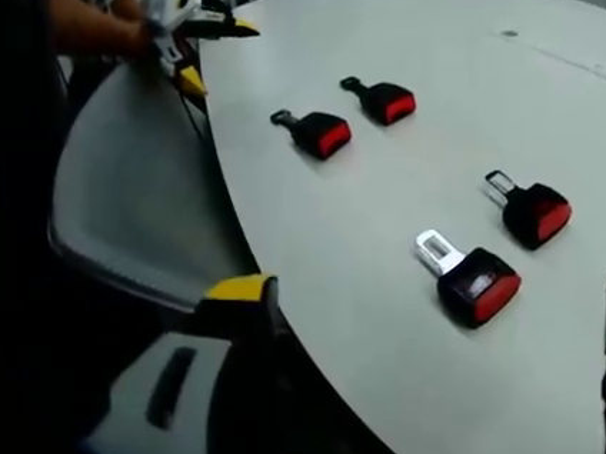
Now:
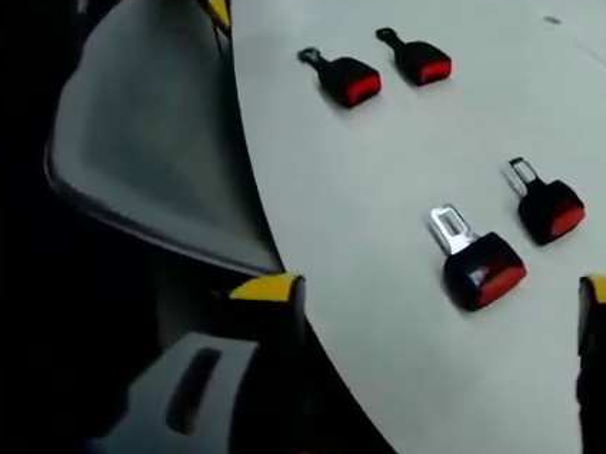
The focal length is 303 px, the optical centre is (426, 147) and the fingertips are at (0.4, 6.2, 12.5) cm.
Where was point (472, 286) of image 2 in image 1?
[468, 303]
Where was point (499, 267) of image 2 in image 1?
[492, 280]
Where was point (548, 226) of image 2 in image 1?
[535, 230]
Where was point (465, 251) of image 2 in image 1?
[455, 271]
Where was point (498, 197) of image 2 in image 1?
[480, 213]
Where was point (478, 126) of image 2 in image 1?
[449, 150]
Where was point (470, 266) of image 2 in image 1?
[462, 284]
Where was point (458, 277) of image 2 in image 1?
[452, 297]
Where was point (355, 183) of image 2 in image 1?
[339, 227]
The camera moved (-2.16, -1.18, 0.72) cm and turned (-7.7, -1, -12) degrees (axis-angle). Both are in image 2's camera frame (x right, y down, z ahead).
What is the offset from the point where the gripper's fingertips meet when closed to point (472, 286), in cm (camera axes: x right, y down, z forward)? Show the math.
Same point in image 1: (468, 303)
Lens distortion: too large to triangulate
Depth by eye ≈ 19.2 cm
Right of the camera ≈ 3.2 cm
Down from the camera ≈ 9.6 cm
Offset = (right, down, depth) - fingertips = (3.2, 9.6, 19.2) - (0.4, 6.2, 12.5) = (2.8, 3.4, 6.7) cm
Is that point where the fingertips would close? no
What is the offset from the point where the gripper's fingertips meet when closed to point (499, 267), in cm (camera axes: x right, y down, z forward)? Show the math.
Same point in image 1: (492, 280)
Lens distortion: too large to triangulate
Depth by eye ≈ 19.9 cm
Right of the camera ≈ 5.2 cm
Down from the camera ≈ 8.5 cm
Offset = (right, down, depth) - fingertips = (5.2, 8.5, 19.9) - (0.4, 6.2, 12.5) = (4.8, 2.3, 7.4) cm
Is that point where the fingertips would close? no
